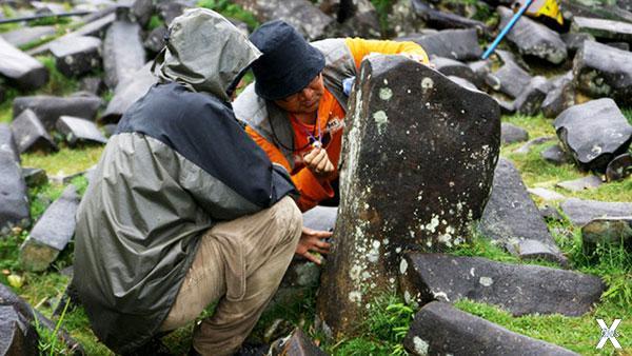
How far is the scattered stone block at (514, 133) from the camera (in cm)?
889.1
